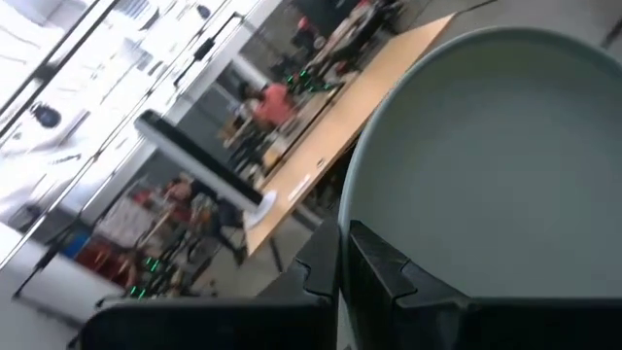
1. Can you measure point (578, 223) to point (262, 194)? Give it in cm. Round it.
In the real scene, point (578, 223) and point (262, 194) are separated by 206 cm, point to point.
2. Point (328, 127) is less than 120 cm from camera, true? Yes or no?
no
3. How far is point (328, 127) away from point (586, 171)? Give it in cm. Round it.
The estimated distance from point (586, 171) to point (328, 127) is 206 cm.
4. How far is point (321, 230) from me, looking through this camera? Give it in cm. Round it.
From where the picture was taken, point (321, 230) is about 9 cm away.
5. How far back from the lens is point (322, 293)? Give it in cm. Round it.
By my estimate, point (322, 293) is 6 cm from the camera.
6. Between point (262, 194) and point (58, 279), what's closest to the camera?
Between point (262, 194) and point (58, 279), the one that comes first in depth is point (262, 194).
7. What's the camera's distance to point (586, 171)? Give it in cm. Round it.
The distance from the camera to point (586, 171) comes out to 15 cm.
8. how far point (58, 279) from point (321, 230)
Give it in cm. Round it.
As the crow flies, point (58, 279) to point (321, 230) is 440 cm.
